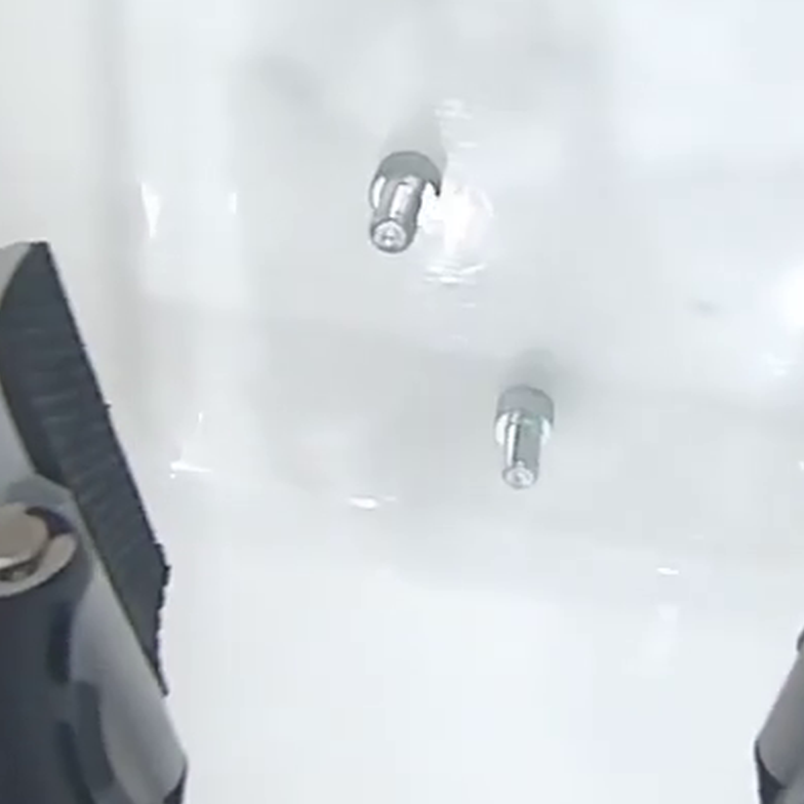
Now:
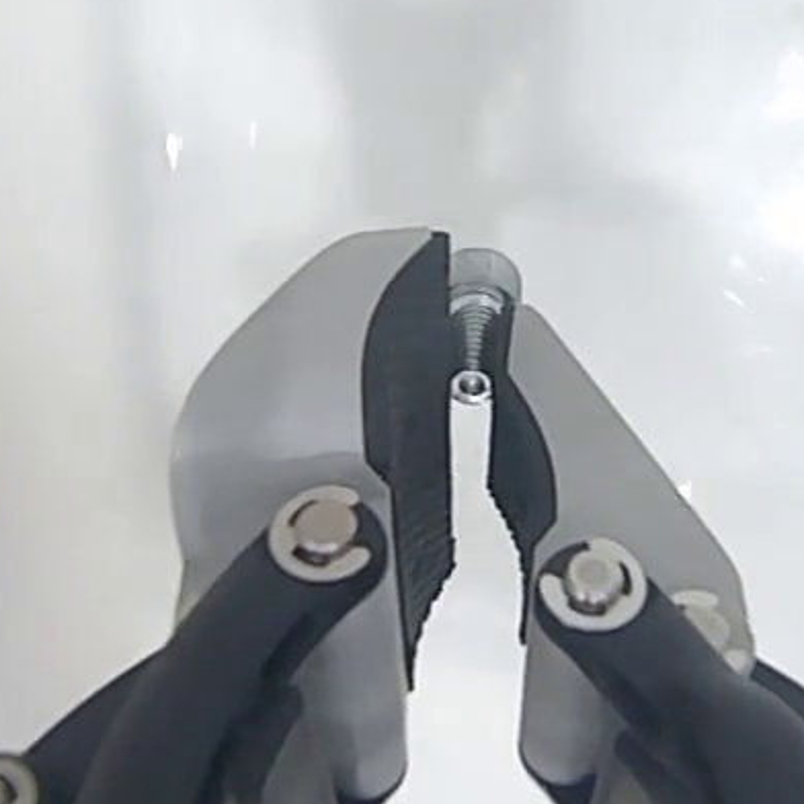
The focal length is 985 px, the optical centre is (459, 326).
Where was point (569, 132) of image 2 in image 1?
[472, 41]
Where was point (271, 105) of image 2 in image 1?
[230, 15]
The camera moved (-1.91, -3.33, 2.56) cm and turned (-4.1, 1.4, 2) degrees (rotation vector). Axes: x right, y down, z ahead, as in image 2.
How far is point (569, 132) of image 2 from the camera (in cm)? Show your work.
Same point in image 1: (472, 41)
Lens distortion: small
With the camera's turn undone = (472, 41) rotated by (4.1, -1.4, -2) degrees = (437, -37)
Disparity in y = -37 - 132 = -169 px
Pixels from centre = -37 - 326 = -363 px
Depth = (focal length · move down - pixels from centre · move ahead) / disparity = (985 · (-3.33) - (-363) · 2.56) / (-169) = (-3280.05 - (-929.28)) / (-169) = -2350.77 / (-169) = 13.9 cm
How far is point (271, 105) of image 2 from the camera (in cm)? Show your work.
Same point in image 1: (230, 15)
Lens distortion: small
With the camera's turn undone = (230, 15) rotated by (4.1, -1.4, -2) degrees = (186, -58)
Disparity in y = -58 - 105 = -163 px
Pixels from centre = -58 - 326 = -384 px
Depth = (focal length · move down - pixels from centre · move ahead) / disparity = (985 · (-3.33) - (-384) · 2.56) / (-163) = (-3280.05 - (-983.04)) / (-163) = -2297.01 / (-163) = 14.1 cm
